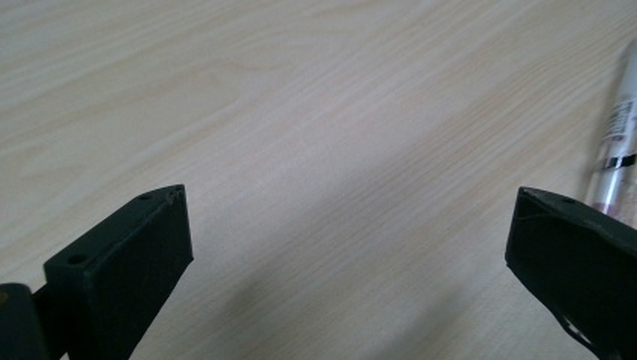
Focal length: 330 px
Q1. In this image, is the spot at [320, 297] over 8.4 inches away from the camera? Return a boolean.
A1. False

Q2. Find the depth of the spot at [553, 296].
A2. 3.1 inches.

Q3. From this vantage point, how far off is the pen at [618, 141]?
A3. 5.5 inches.

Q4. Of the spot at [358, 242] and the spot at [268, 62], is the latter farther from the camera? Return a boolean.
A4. True

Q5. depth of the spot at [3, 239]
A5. 5.2 inches.

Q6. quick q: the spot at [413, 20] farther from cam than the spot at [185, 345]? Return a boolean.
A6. True

